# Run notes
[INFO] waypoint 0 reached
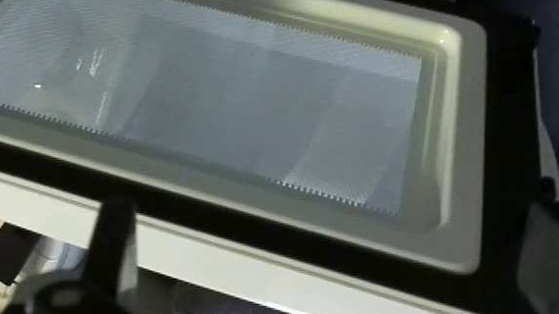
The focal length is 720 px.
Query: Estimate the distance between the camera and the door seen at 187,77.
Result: roughly 45.1 centimetres
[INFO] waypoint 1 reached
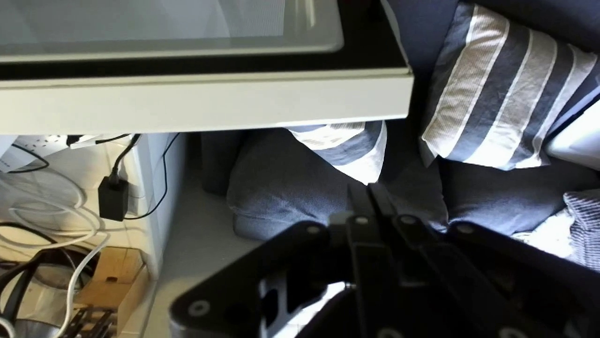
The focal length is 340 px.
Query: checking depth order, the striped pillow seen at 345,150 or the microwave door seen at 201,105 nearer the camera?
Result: the microwave door
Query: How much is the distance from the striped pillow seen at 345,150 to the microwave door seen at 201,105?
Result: roughly 66.5 centimetres
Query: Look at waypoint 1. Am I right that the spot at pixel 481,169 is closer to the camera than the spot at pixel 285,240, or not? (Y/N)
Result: N
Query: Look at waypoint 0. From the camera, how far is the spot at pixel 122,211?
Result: roughly 14.5 centimetres
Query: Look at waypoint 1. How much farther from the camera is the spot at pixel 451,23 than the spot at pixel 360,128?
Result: roughly 16.0 centimetres
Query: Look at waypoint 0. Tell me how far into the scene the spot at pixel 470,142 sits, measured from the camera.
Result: roughly 41.8 centimetres
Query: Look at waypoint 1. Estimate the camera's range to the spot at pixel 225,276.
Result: roughly 9.7 centimetres
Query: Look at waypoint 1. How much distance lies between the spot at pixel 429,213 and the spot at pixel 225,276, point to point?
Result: roughly 99.5 centimetres
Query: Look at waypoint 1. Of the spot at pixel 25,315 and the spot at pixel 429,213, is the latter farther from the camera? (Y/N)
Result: Y
